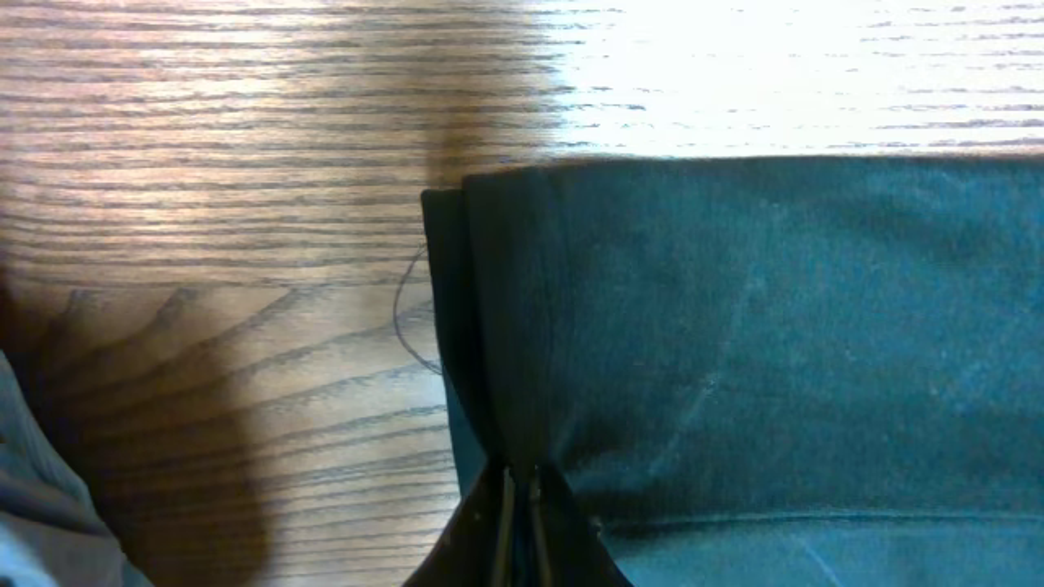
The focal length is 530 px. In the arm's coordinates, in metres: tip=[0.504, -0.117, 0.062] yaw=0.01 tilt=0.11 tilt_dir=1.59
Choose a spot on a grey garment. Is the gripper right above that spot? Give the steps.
Grey garment: at (59, 547)
Where the gripper would land: (520, 339)
Offset right in the picture ≈ -0.132 m
Offset up in the picture ≈ -0.057 m
Picture right, in the arm's axes = (cos(yaw), sin(yaw)) = (cos(0.01), sin(0.01)) = (1.000, 0.010)
Picture up, in the arm's axes = (-sin(yaw), cos(yaw)) = (-0.010, 1.000)
Move = offset right × picture right + offset up × picture up = -0.132 × (1.000, 0.010) + (-0.057) × (-0.010, 1.000) = (-0.131, -0.058) m
Target = tip + move = (0.504, -0.117) + (-0.131, -0.058) = (0.373, -0.175) m
Length of the move = √((-0.131)² + (-0.058)²) = 0.143 m
Lined up (within 0.02 m)? 0.143 ≥ 0.02, so no
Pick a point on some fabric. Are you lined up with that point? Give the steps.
Fabric: at (741, 331)
Where the gripper would land: (520, 339)
Offset right in the picture ≈ 0.063 m
Offset up in the picture ≈ 0.003 m
Picture right, in the arm's axes = (cos(yaw), sin(yaw)) = (cos(0.01), sin(0.01)) = (1.000, 0.010)
Picture up, in the arm's axes = (-sin(yaw), cos(yaw)) = (-0.010, 1.000)
Move = offset right × picture right + offset up × picture up = 0.063 × (1.000, 0.010) + 0.003 × (-0.010, 1.000) = (0.063, 0.004) m
Target = tip + move = (0.504, -0.117) + (0.063, 0.004) = (0.567, -0.113) m
Length of the move = √(0.063² + 0.004²) = 0.063 m
Lined up (within 0.02 m)? 0.063 ≥ 0.02, so no
